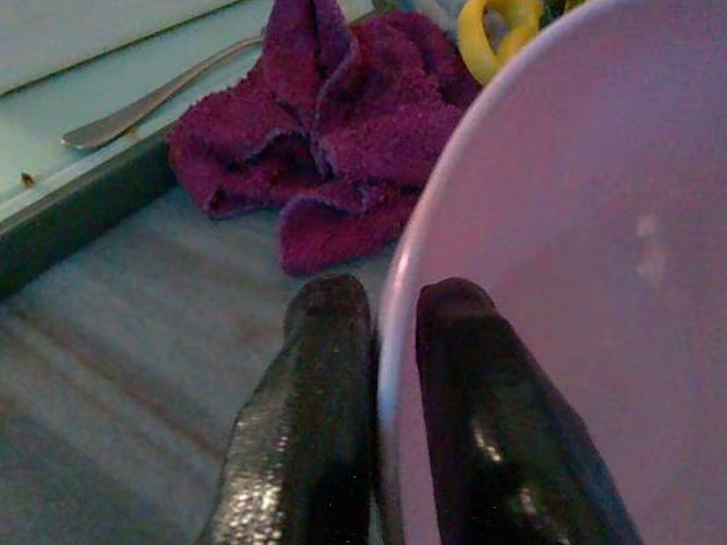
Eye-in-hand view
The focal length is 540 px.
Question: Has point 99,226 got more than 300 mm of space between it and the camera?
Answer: no

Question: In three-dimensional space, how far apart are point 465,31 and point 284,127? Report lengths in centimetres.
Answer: 7.3

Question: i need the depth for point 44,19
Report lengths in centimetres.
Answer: 20.5

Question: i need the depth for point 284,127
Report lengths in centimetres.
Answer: 18.3

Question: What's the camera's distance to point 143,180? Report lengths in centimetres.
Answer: 19.2

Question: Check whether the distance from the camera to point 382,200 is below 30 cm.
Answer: yes

